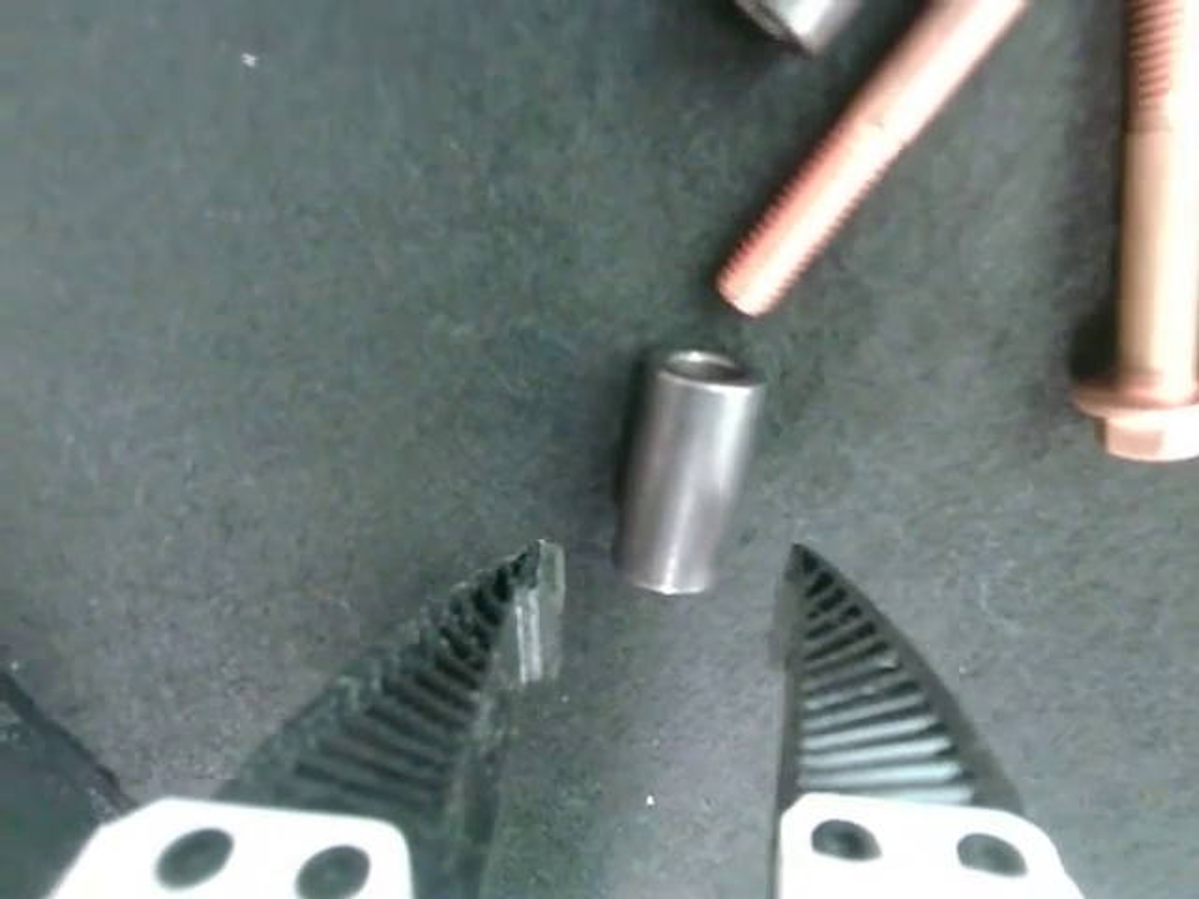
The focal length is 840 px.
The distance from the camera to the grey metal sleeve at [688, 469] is 12.4 cm.
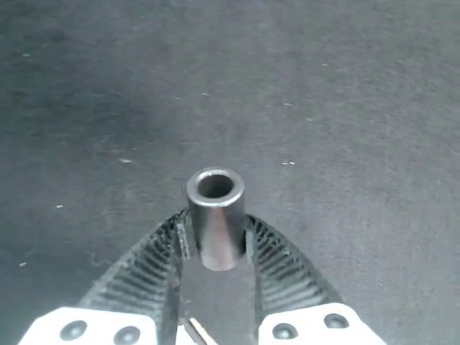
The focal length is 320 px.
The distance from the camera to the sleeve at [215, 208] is 10.1 cm.
